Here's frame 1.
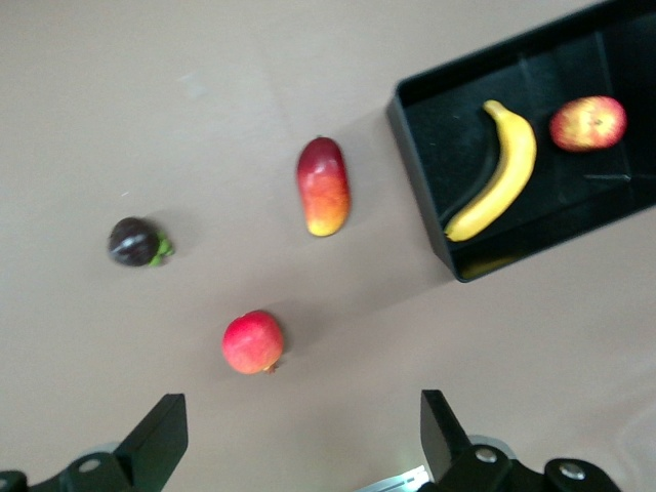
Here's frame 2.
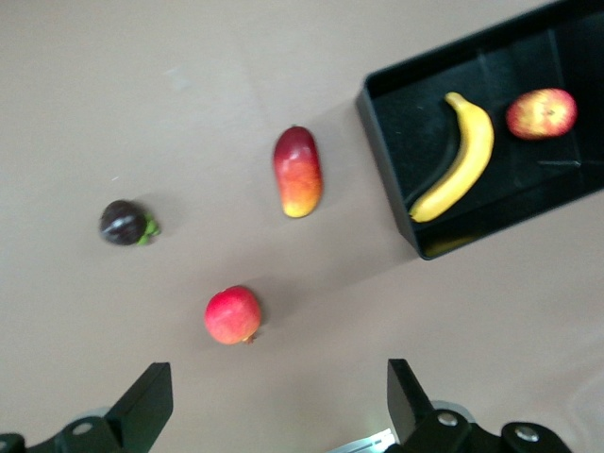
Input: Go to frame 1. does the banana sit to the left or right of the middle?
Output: right
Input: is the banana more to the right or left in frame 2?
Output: right
